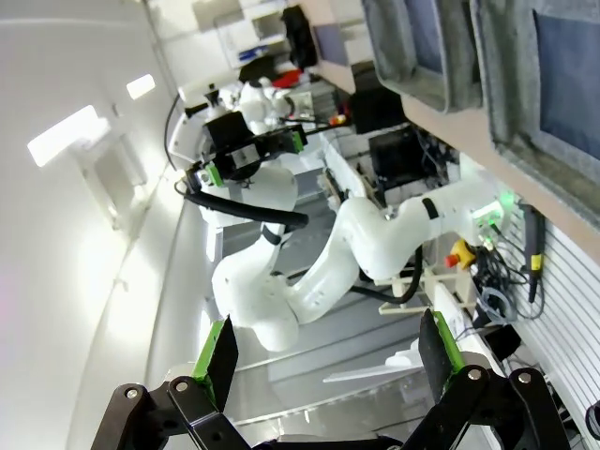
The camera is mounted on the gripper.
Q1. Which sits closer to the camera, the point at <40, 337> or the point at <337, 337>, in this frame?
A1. the point at <40, 337>

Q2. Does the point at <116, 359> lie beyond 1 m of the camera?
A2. yes

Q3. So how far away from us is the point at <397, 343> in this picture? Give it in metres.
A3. roughly 3.34 m

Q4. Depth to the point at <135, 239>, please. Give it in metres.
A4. roughly 2.81 m

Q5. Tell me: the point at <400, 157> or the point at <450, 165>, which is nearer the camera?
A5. the point at <450, 165>

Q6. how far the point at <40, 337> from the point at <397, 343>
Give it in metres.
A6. roughly 3.14 m

